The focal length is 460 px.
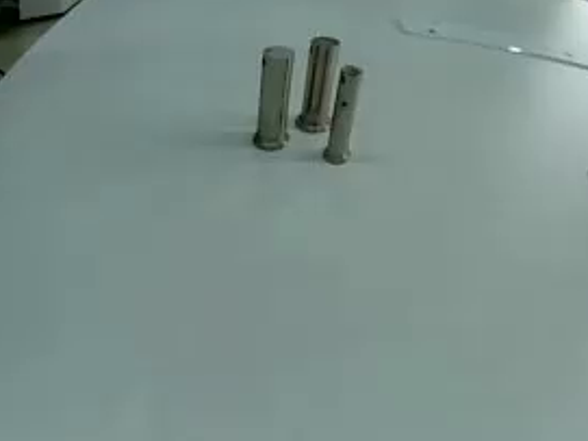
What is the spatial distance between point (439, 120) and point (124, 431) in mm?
311

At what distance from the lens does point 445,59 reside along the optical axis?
45.4 centimetres

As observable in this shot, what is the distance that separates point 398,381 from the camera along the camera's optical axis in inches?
7.35

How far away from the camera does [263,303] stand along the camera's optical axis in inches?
8.55

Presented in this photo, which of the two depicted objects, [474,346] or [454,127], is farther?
[454,127]

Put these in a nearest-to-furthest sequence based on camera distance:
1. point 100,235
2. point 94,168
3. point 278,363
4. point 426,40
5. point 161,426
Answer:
point 161,426 < point 278,363 < point 100,235 < point 94,168 < point 426,40

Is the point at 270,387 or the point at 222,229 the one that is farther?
the point at 222,229

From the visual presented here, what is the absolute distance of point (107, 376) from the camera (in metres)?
0.19

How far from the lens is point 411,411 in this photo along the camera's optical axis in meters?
0.18

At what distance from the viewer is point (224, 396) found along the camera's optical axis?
18.2 centimetres

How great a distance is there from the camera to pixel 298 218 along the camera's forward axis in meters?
0.26

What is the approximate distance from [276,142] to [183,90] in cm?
11.6

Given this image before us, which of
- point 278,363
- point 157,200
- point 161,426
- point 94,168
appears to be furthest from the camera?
point 94,168

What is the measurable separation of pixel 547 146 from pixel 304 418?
0.30 meters

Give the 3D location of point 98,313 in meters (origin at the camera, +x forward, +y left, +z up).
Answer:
(0.210, 0.100, -0.041)

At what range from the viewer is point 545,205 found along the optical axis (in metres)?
0.28

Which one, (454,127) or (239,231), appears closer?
(239,231)

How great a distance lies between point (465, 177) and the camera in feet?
0.98

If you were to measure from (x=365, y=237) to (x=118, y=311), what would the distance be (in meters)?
0.14

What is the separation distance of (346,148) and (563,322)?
0.17 m

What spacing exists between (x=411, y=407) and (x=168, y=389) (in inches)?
4.13

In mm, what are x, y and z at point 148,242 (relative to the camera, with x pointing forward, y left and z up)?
(244, 81, -10)

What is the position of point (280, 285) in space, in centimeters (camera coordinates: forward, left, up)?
(22.5, 0.7, -3.1)
